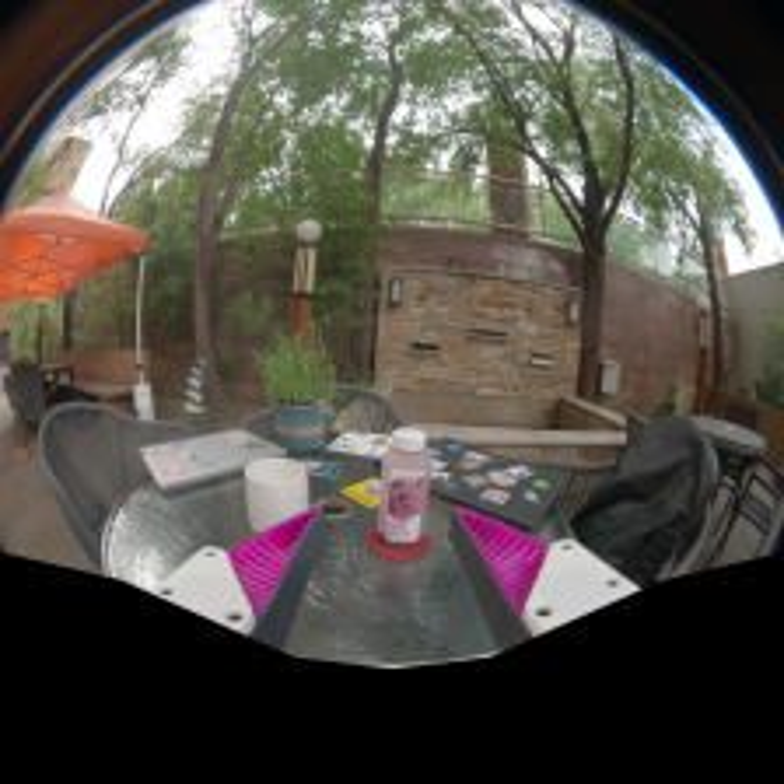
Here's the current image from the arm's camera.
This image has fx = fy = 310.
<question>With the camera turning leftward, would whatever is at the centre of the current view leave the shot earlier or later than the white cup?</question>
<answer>earlier</answer>
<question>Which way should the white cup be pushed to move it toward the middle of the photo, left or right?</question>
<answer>right</answer>
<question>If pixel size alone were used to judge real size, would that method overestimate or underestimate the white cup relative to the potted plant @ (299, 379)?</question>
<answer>overestimate</answer>
